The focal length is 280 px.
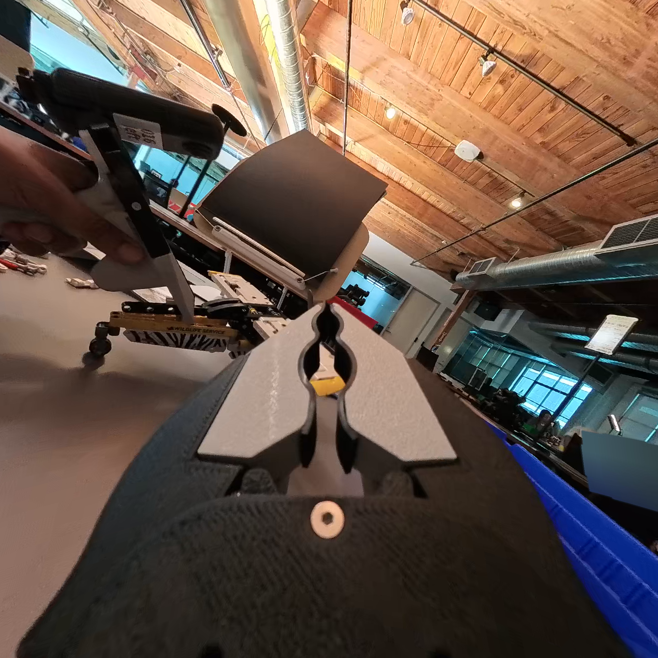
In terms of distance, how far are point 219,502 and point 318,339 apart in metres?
0.062

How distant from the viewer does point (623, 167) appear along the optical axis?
106.80 inches

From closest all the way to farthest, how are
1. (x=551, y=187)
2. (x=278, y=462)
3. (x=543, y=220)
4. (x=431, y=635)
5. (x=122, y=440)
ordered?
1. (x=431, y=635)
2. (x=278, y=462)
3. (x=122, y=440)
4. (x=551, y=187)
5. (x=543, y=220)

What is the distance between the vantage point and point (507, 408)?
225.5 cm

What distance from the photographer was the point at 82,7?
4543 mm

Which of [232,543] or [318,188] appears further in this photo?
[318,188]

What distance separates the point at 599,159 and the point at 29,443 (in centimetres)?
430.3

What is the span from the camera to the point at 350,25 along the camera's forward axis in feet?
7.776

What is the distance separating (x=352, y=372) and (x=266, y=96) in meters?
4.906

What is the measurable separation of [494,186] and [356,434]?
16.459 feet

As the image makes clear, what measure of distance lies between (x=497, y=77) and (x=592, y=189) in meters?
1.608

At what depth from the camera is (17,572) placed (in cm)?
10.0

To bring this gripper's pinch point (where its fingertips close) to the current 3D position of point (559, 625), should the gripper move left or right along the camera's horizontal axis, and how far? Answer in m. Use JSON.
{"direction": "right", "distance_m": 0.033}

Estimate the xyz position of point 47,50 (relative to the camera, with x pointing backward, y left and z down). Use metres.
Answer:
(-4.496, 4.579, -4.529)

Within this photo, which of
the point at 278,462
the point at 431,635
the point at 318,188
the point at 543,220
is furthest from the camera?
the point at 543,220

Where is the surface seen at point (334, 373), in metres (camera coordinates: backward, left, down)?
(-0.216, -0.004, 0.034)

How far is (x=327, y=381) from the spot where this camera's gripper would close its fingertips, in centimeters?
7.3

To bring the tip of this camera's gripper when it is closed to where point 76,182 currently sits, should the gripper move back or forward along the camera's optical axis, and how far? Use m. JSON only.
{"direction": "forward", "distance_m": 0.041}

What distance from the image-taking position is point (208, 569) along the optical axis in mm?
44

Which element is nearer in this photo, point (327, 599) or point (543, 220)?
point (327, 599)

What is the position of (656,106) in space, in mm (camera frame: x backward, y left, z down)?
(-1853, -2196, -1494)

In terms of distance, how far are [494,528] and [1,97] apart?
3.446 meters

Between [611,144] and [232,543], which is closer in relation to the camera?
[232,543]

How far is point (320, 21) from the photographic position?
2.963 meters

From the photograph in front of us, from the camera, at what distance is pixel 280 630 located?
0.038 m

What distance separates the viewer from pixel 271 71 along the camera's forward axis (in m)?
3.554

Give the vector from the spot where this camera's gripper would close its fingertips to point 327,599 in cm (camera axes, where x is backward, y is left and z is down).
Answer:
(11.2, 0.0, 5.5)
